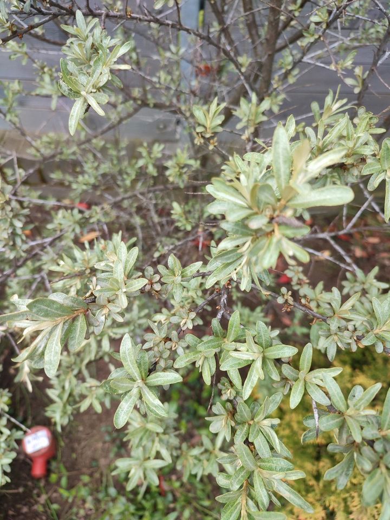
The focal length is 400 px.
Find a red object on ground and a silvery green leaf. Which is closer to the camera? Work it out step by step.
Red object on ground: at (39, 449), depth ≈ 61.0 cm
Silvery green leaf: at (281, 157), depth ≈ 23.0 cm
Comparison: 23.0 < 61.0
Answer: silvery green leaf
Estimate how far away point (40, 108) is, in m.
0.831
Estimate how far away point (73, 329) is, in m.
0.274
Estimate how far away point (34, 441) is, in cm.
60.7
